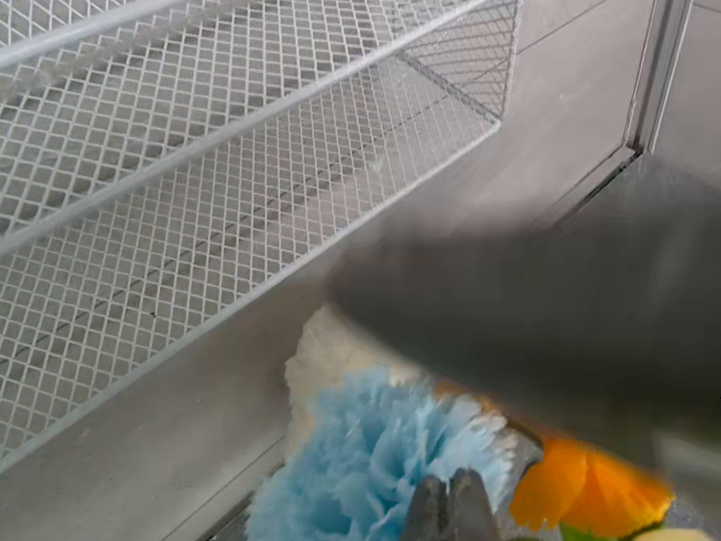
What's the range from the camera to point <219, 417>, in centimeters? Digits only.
46.5
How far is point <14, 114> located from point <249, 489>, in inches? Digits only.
13.4
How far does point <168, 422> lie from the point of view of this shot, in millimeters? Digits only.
436
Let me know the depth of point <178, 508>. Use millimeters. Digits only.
489
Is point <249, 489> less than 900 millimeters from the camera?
yep
